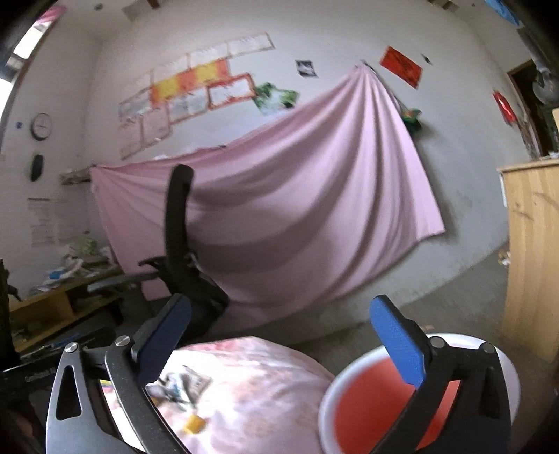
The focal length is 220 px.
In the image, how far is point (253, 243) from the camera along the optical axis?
101.5 centimetres

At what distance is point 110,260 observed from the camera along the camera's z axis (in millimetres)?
973

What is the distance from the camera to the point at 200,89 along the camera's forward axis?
41.02 inches

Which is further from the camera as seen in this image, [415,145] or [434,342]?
[415,145]

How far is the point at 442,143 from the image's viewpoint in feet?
3.46

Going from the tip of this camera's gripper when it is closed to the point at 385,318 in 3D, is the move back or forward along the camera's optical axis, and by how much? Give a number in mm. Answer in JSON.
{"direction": "back", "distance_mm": 37}

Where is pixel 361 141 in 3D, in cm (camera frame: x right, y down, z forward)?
(45.6, -49.7, 102.3)

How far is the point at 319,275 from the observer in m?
1.04

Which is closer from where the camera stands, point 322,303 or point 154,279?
point 154,279

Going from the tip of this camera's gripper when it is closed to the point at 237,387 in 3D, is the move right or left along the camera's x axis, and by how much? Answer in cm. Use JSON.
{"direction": "left", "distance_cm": 5.8}

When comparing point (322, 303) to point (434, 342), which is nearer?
point (434, 342)

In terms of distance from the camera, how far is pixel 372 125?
3.277 ft

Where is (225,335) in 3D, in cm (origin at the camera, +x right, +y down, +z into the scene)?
(-27.7, 55.1, 104.0)

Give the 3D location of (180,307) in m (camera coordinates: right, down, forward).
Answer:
(-0.050, 0.039, 0.099)

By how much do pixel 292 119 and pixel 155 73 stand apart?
3.611 feet

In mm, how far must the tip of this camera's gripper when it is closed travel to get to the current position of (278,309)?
973

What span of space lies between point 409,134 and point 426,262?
790 millimetres

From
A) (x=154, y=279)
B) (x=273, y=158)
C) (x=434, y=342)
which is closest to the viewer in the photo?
(x=434, y=342)

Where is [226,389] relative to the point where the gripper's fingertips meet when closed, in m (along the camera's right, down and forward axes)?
(-0.075, 0.191, 0.115)

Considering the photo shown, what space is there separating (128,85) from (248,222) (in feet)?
4.73

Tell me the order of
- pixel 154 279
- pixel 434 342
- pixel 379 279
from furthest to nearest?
1. pixel 379 279
2. pixel 154 279
3. pixel 434 342

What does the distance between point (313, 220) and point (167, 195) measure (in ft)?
2.26

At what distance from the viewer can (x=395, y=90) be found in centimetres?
104.0

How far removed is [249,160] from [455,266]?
149.3 cm

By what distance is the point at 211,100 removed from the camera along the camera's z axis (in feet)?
3.44

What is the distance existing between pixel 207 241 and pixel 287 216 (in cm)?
40.6

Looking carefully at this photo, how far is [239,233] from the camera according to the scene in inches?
40.05
